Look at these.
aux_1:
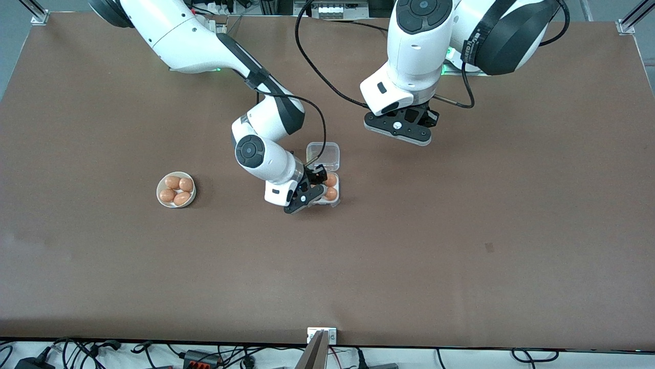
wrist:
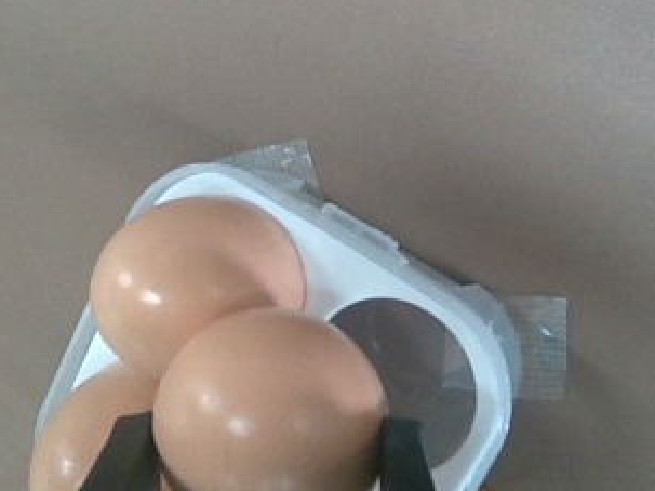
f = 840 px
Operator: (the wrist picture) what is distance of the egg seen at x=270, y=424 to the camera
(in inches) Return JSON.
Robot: {"value_in": 5.6}
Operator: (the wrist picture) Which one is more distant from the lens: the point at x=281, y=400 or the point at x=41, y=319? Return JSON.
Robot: {"value": "point at x=41, y=319"}
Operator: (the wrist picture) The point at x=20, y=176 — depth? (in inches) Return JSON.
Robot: {"value_in": 10.2}
